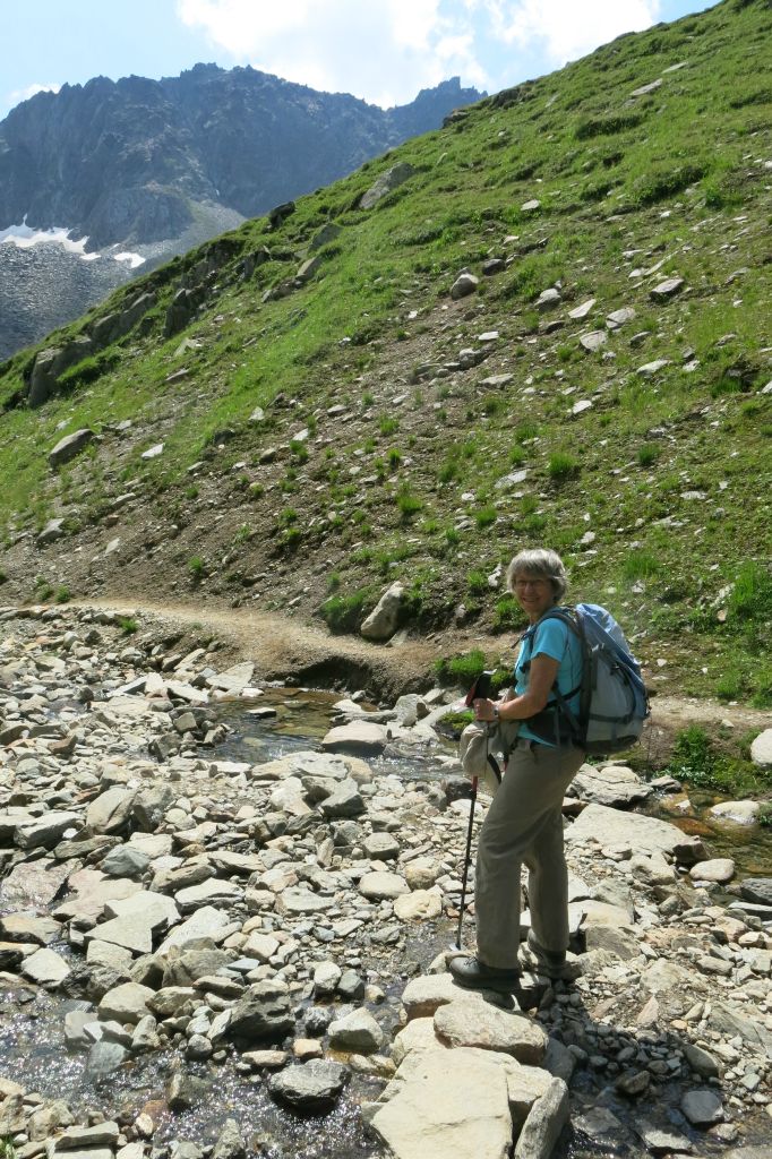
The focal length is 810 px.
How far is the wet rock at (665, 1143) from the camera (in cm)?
482.0
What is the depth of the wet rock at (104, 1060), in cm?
550.0
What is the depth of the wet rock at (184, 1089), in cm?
518.4
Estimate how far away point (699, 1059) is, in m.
5.301
